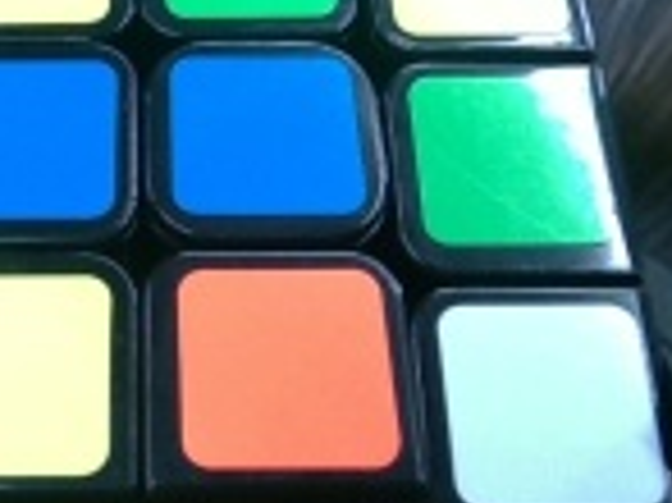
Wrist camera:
Quick one: depth of the spot at (285, 326)?

3.1 inches

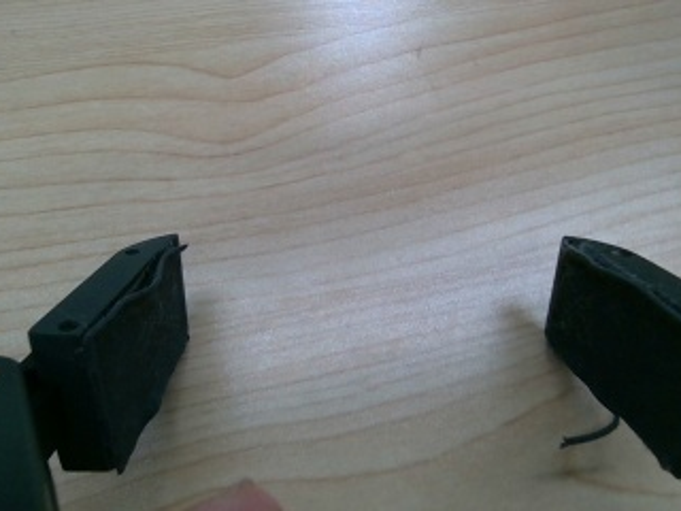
Quick one: depth of the spot at (275, 194)?

5.1 inches

